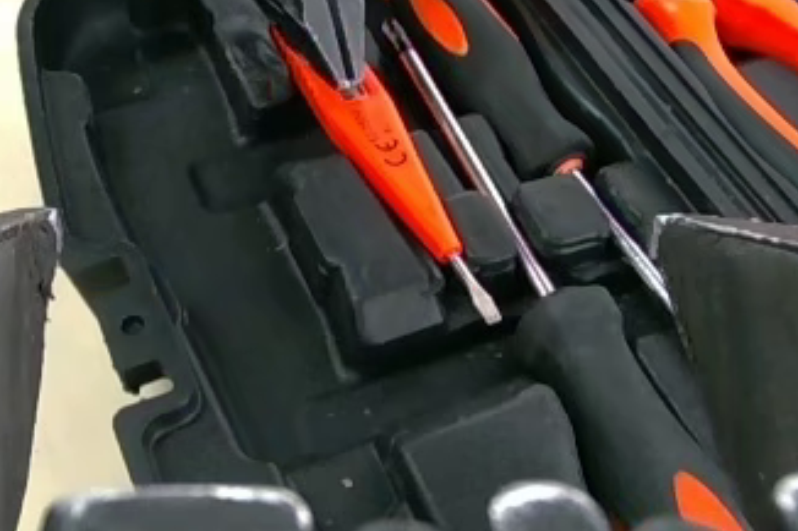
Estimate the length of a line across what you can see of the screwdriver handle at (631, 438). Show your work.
Actual size: about 2.0 cm
Edge pixels: (585, 468), (672, 412)
Size in the image = sqrt((672 - 585)^2 + (468 - 412)^2) = 103 px
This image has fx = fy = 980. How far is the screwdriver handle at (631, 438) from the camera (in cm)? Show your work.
Depth = focal length * actual size / size in the image = 980 * 2.0 / 103 = 19.0 cm
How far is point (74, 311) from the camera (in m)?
0.233
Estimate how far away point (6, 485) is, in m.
0.082
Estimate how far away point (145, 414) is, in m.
0.187
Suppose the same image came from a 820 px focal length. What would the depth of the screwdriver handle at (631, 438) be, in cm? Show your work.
Depth = focal length * actual size / size in the image = 820 * 2.0 / 103 = 15.9 cm
